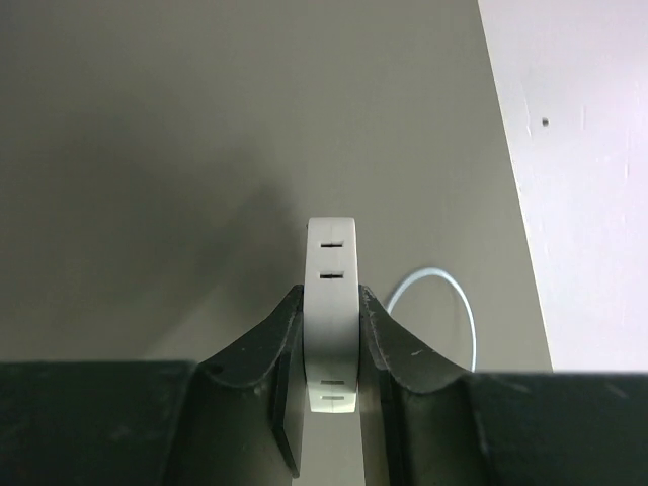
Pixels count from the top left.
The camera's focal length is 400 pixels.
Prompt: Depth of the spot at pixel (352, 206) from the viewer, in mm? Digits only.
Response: 209

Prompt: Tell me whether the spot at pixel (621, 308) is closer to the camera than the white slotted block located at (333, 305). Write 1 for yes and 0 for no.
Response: 0

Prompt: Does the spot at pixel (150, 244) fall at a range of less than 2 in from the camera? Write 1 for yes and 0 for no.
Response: 0

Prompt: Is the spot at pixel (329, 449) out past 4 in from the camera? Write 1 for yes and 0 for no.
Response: 1

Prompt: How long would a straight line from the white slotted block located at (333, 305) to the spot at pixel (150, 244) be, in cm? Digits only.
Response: 6.3

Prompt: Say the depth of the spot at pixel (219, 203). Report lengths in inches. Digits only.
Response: 5.8

